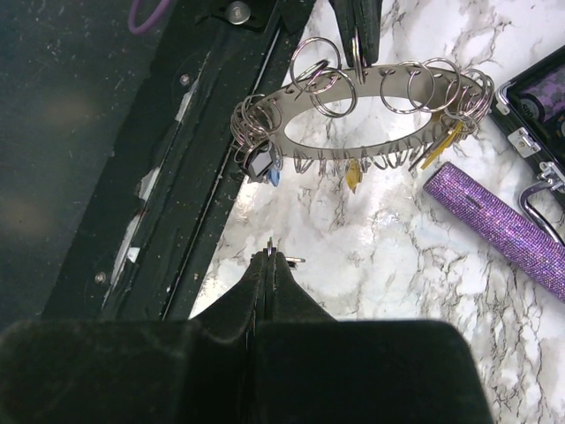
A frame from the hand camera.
### 70 centimetres: is the spot at (188,298) farther than that from the camera? (Y/N)
N.

### How much more distant from the viewpoint is the spot at (41,14) than the spot at (522,102)? Say it as you would aloud.
Eight centimetres.

### Less than 63 centimetres from the camera: is that where the spot at (32,40) is? (Y/N)
Y.

